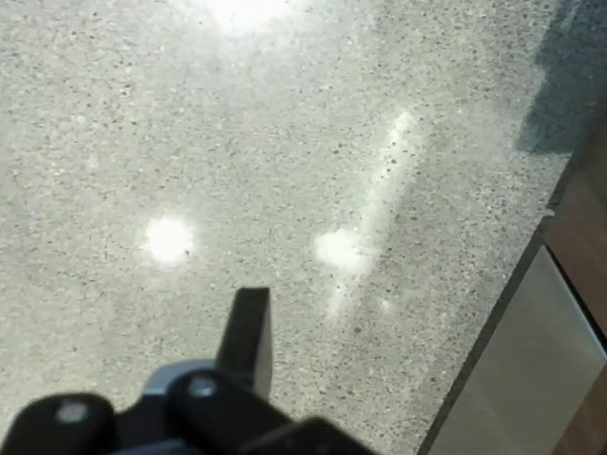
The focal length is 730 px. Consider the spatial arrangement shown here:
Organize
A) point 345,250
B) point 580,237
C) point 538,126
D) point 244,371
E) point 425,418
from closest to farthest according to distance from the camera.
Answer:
point 244,371
point 580,237
point 538,126
point 345,250
point 425,418

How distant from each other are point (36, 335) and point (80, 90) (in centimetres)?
38.4

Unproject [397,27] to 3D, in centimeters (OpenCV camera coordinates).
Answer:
(11.3, -24.1, 86.6)

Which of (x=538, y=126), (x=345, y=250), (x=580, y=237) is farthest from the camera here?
(x=345, y=250)

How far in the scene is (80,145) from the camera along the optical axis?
3.112 ft

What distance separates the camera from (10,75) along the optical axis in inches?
35.89

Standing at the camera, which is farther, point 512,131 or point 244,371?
point 512,131

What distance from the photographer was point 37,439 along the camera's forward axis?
0.337ft

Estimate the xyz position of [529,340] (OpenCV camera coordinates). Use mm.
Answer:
(275, 138, 876)

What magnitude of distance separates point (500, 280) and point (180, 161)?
0.47 m

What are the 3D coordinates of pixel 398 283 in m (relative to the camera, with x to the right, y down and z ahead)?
(0.134, 0.078, 1.020)

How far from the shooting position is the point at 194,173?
0.96m

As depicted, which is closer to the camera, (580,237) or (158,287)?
(580,237)

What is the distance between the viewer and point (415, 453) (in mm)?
1162

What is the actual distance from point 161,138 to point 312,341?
0.37 metres

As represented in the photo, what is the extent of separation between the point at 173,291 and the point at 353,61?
0.41 m

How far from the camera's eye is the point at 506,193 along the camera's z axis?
0.95 metres

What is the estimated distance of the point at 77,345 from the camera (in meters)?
1.09

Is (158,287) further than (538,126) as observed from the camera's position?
Yes

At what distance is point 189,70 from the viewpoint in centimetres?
90.0

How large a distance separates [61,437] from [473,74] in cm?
85.0

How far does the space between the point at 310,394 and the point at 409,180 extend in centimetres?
37.6

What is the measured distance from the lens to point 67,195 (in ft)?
3.22
